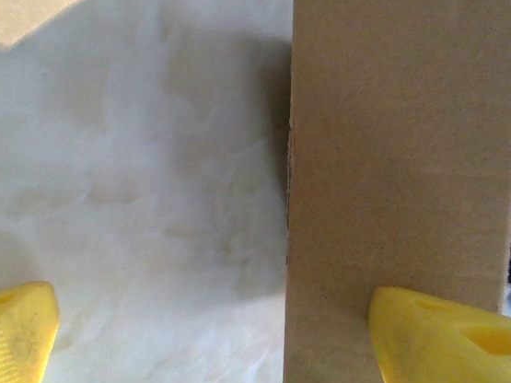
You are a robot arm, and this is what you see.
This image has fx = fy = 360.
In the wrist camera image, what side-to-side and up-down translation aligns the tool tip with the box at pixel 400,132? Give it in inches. Right 1.7 inches / up 1.7 inches
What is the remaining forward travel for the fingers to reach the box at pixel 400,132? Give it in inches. 0.4 inches
